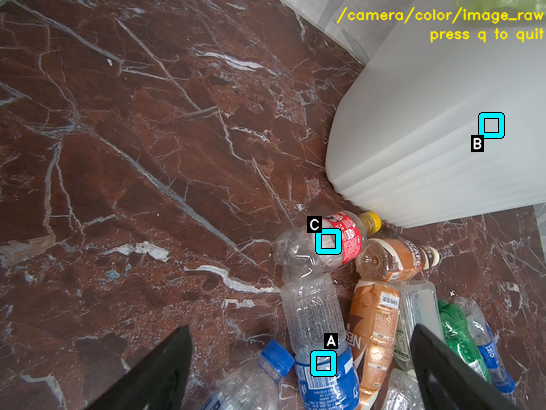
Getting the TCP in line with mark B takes 15cm right and 6cm up.
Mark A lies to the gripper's right.
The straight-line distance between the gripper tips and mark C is 18cm.
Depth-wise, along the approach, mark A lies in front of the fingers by 8cm.
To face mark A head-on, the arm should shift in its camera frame down.
